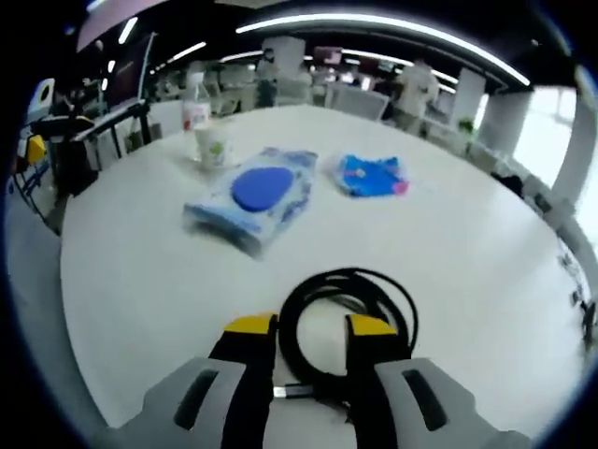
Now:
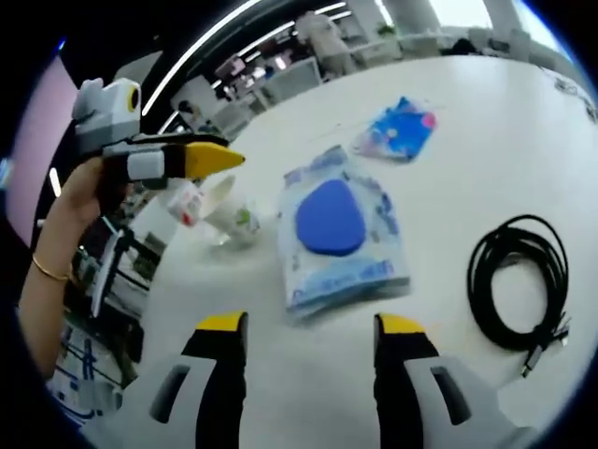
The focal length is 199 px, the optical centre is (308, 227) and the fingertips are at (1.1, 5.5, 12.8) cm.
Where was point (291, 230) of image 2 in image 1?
[234, 177]
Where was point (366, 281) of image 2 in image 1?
[238, 226]
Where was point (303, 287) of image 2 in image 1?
[205, 206]
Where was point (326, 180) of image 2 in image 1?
[285, 167]
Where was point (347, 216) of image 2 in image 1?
[270, 193]
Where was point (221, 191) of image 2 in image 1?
[220, 123]
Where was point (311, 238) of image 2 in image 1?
[238, 188]
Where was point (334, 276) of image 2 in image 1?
[228, 213]
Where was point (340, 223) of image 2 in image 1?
[262, 193]
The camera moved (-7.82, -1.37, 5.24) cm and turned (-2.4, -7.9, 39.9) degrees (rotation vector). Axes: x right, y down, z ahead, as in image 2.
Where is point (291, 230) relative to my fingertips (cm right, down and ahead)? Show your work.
Same point in image 1: (234, 177)
Lens distortion: too large to triangulate
Depth by eye ≈ 23.1 cm
Right of the camera = (x - centre x) × depth / focal length = (291 - 308) × 23.1 / 199 = -2.0 cm
Down from the camera = (y - centre y) × depth / focal length = (230 - 227) × 23.1 / 199 = 0.3 cm
Offset = (right, down, depth) - fingertips = (-2.0, 0.3, 23.1) - (1.1, 5.5, 12.8) = (-3.1, -5.2, 10.3) cm
If I closed now, would that point be between the fingertips? no
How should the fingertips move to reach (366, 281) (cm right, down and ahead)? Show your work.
Same point in image 1: (238, 226)
Lens distortion: too large to triangulate
Depth by eye ≈ 14.1 cm
Right of the camera ≈ 4.4 cm
Down from the camera ≈ 4.0 cm
Offset = (right, down, depth) - fingertips = (4.4, 4.0, 14.1) - (1.1, 5.5, 12.8) = (3.3, -1.5, 1.3) cm
If I closed now, would that point be between the fingertips? maybe
